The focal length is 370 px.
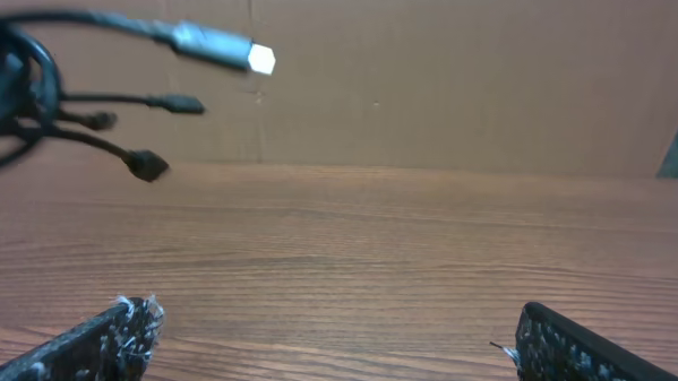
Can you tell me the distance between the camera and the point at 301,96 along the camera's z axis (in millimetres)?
587

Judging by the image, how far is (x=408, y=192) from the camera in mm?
545

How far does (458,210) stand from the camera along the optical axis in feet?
1.63

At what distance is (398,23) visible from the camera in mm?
527

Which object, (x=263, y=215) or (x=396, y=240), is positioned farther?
(x=263, y=215)

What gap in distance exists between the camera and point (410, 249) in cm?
41.9

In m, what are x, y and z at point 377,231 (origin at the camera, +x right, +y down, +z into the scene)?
(0.047, 0.050, 0.452)

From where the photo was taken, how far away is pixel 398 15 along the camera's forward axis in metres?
0.52

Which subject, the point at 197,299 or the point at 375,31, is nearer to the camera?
the point at 197,299

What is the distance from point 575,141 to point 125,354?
66.7cm

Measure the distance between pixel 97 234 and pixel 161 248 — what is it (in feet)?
0.30

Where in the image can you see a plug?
(226, 49)

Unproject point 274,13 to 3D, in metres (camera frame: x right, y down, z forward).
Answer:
(-0.095, -0.262, 0.536)

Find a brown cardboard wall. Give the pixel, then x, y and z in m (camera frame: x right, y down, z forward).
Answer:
(457, 75), at (0.180, -0.175, 0.552)

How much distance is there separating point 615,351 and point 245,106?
597 millimetres

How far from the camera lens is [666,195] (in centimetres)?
54.1

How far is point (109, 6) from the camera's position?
55.0 centimetres

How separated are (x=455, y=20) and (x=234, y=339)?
495 millimetres

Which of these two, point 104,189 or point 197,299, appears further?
point 104,189
